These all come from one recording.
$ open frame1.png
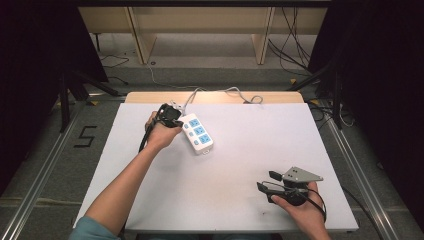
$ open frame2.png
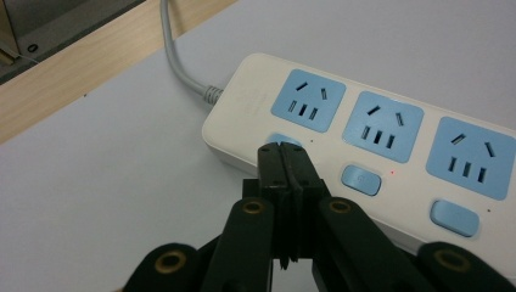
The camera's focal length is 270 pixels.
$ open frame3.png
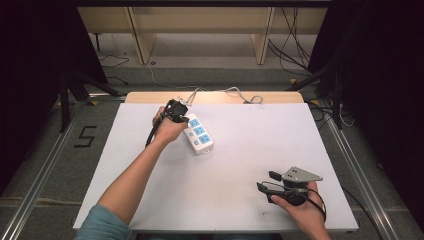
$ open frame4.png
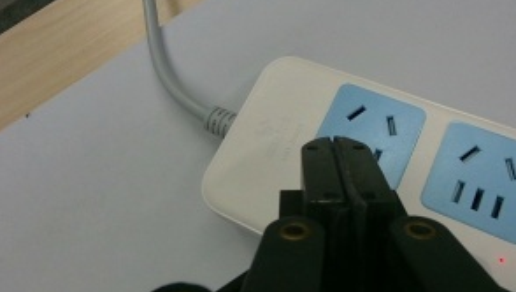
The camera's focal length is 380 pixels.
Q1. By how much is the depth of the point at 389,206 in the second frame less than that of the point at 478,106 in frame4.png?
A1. 3.6 cm

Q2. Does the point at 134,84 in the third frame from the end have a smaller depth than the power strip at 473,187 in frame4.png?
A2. no

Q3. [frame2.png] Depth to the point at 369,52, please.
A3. 19.6 cm

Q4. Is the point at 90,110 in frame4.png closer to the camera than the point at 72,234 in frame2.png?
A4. no

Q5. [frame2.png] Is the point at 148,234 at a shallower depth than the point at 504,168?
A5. no

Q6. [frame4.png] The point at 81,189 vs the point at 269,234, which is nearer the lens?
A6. the point at 269,234

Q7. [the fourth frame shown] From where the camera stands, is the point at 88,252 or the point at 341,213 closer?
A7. the point at 341,213

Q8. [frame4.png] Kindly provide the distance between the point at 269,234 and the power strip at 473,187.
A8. 8.5 cm

